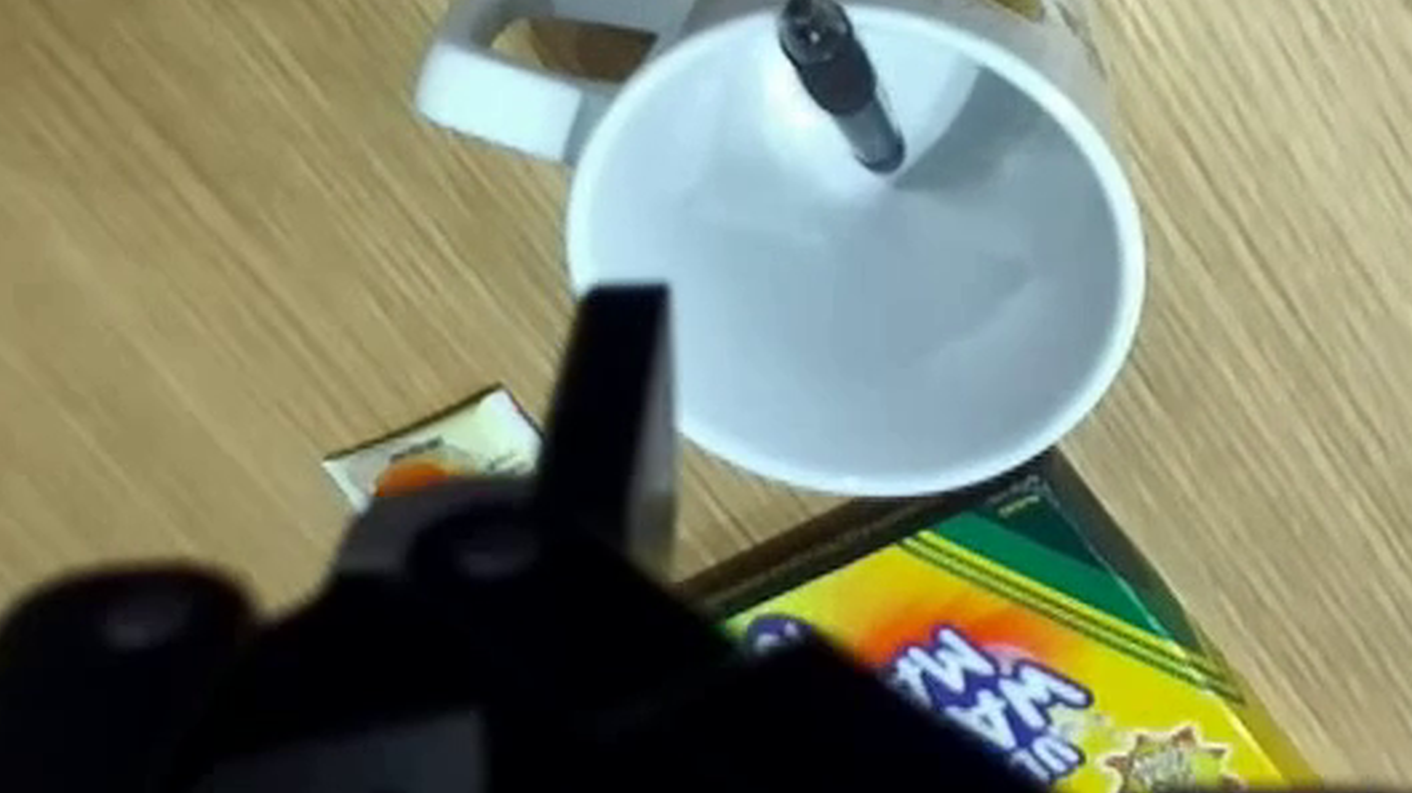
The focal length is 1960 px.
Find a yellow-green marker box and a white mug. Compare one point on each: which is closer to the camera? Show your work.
Yellow-green marker box: pixel (1023, 655), depth ~ 45.9 cm
White mug: pixel (850, 297), depth ~ 37.7 cm
Compare the depths: 37.7 < 45.9
Closer: white mug
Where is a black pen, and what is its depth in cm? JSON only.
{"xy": [839, 78], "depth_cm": 30.6}
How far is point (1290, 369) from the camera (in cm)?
42.9
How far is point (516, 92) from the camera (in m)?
0.326
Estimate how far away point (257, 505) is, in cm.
49.0
